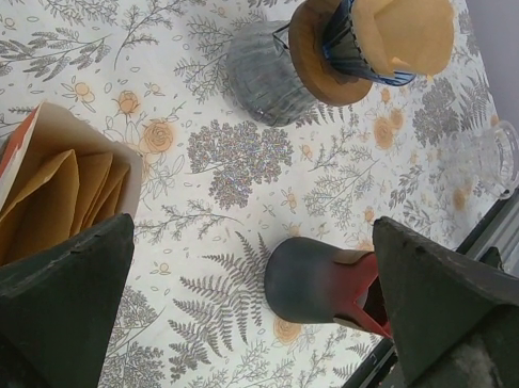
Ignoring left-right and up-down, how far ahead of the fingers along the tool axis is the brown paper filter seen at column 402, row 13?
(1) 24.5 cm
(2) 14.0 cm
1
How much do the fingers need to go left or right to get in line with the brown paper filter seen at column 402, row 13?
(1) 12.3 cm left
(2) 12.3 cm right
2
